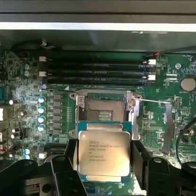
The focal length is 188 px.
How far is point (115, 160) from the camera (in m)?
0.140
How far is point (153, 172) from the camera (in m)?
0.090
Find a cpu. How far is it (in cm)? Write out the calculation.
Location: (104, 153)
Edge pixels: (101, 181), (102, 123)
Span in the image = sqrt((102 - 101)**2 + (181 - 123)**2) = 58 px
True span ~ 4.4 cm
Depth = focal length * true span / span in the image = 188 * 4.4 / 58 = 14.3 cm
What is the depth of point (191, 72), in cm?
26.3
